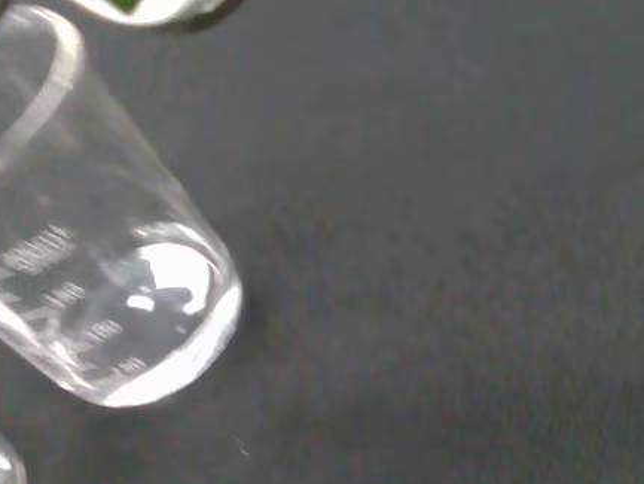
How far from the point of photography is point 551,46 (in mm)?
292

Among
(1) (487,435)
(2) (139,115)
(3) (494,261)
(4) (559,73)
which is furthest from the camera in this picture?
(2) (139,115)

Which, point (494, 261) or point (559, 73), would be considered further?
point (559, 73)

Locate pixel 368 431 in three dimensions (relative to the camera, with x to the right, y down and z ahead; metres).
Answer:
(0.012, 0.048, 0.229)

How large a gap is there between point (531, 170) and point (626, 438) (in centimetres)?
8.8

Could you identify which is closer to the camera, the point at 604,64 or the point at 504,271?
the point at 504,271

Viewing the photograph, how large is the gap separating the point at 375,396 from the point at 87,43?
8.96 inches

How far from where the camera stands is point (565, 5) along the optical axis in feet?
0.988

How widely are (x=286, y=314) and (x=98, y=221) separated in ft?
0.216

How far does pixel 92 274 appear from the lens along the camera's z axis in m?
0.226

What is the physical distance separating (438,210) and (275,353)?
0.208 feet

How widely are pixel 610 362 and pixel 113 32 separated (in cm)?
25.9

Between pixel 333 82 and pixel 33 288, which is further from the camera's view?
pixel 333 82

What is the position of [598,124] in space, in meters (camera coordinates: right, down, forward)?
(0.081, -0.034, 0.265)

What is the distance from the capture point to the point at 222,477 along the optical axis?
0.236 meters

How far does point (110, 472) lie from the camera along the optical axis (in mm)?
250

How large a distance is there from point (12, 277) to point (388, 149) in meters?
0.124

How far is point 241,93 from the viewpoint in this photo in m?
0.333

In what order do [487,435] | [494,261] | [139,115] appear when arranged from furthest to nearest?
[139,115], [494,261], [487,435]

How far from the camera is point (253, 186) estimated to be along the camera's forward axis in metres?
0.301

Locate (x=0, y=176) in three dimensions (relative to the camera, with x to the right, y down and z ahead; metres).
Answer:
(-0.068, -0.014, 0.197)

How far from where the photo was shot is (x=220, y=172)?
0.311 metres

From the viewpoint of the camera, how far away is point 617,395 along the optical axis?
21.2 cm
